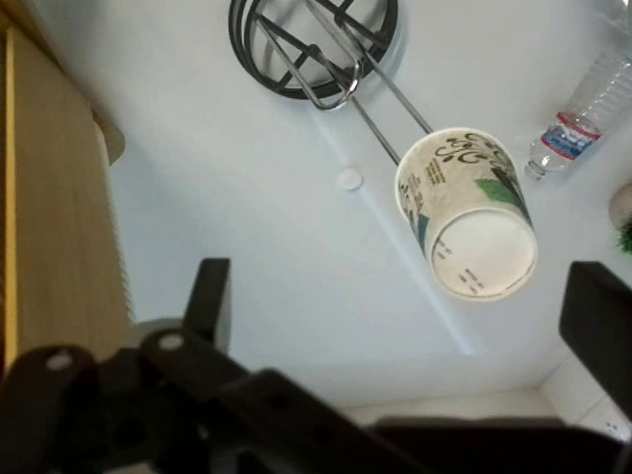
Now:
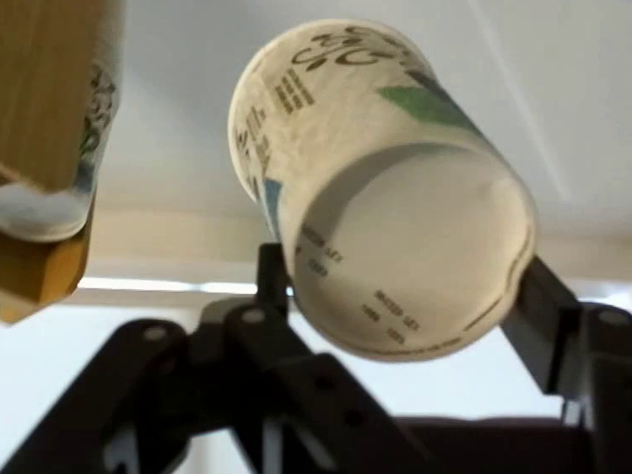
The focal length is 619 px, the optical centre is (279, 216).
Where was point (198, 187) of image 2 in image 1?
hidden
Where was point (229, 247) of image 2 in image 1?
hidden
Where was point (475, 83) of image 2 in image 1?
[408, 270]
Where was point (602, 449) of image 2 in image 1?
on the gripper
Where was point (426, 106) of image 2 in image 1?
moved
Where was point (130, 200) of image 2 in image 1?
hidden
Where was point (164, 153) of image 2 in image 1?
hidden
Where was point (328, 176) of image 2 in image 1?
moved
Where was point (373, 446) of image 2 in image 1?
on the gripper
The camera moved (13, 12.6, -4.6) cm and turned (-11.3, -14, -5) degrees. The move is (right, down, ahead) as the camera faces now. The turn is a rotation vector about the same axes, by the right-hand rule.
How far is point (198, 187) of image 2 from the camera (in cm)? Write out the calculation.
Match in image 1: hidden, so can't triangulate
Depth: about 107.4 cm
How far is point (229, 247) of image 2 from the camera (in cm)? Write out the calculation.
Match in image 1: hidden, so can't triangulate
Depth: about 116.7 cm
